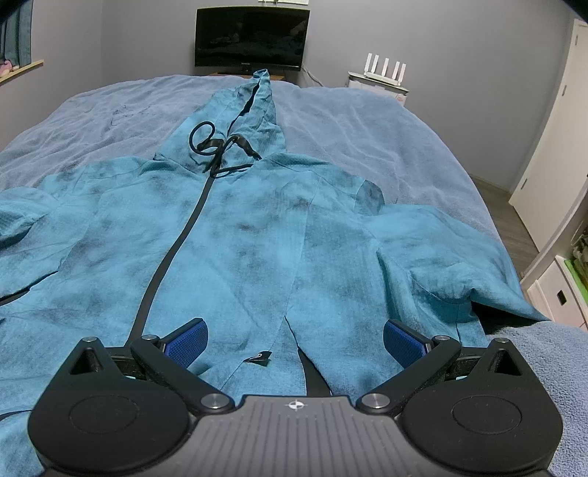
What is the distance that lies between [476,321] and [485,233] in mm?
268

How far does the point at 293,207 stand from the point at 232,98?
419 mm

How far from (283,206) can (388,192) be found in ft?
0.782

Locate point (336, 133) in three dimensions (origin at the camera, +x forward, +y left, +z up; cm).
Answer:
(69.2, -10.5, 32.8)

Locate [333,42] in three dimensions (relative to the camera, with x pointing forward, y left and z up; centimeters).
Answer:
(153.4, -26.0, 152.4)

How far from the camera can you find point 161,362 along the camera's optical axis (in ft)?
0.236

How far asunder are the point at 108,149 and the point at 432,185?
76.4cm

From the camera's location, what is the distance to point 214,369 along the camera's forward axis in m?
0.238

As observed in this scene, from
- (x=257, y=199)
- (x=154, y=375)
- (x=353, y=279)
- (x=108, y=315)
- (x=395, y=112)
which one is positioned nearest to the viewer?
(x=154, y=375)

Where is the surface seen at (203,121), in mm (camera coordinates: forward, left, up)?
(554, 217, 305)

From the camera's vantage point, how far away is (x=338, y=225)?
0.391m

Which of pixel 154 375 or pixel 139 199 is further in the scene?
pixel 139 199

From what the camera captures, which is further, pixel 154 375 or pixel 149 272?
pixel 149 272

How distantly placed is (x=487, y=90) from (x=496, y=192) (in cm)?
101.5

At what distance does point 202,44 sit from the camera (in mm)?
1516

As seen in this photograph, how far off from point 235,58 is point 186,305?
2040mm

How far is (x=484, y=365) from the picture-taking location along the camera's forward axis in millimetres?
64

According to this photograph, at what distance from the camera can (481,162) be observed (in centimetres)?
207.0

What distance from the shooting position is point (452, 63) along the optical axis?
1.489 meters

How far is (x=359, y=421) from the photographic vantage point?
50 millimetres

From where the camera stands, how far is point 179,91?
0.790 m

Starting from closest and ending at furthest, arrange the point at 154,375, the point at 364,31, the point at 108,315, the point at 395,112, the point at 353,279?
the point at 154,375 < the point at 108,315 < the point at 353,279 < the point at 395,112 < the point at 364,31

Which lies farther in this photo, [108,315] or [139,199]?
[139,199]
